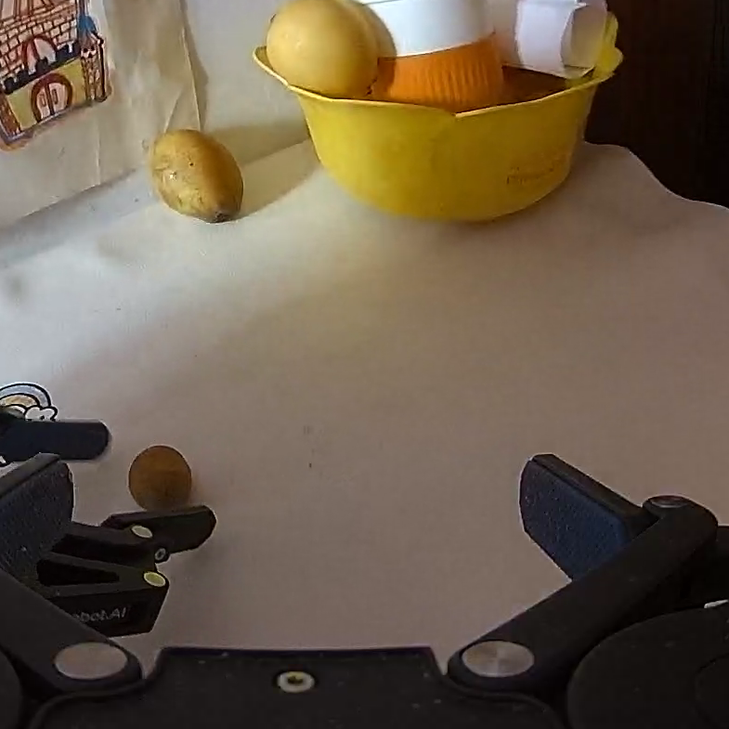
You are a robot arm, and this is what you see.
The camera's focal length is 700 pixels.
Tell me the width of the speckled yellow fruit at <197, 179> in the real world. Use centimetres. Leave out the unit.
6.5
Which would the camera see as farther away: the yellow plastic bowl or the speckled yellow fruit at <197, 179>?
speckled yellow fruit
